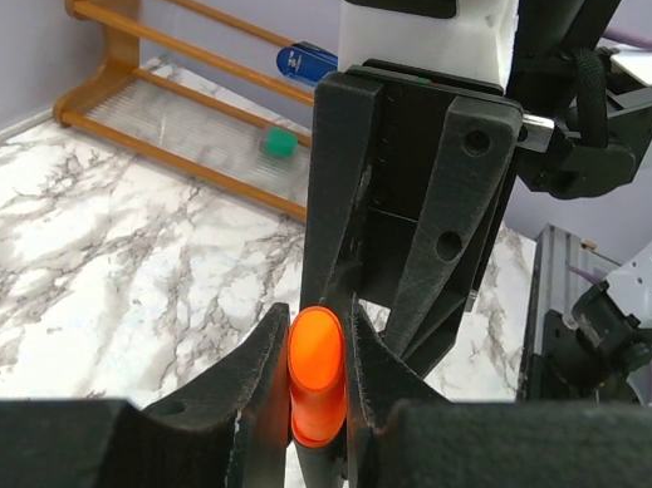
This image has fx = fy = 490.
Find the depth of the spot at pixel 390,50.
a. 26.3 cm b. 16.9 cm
b

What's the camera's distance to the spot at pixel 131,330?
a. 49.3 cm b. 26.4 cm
a

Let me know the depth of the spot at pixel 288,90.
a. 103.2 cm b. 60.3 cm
b

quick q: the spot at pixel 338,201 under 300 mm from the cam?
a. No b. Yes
b

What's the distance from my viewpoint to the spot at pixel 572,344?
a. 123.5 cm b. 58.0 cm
b

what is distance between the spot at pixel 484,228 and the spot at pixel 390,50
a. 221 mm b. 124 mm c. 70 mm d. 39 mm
c

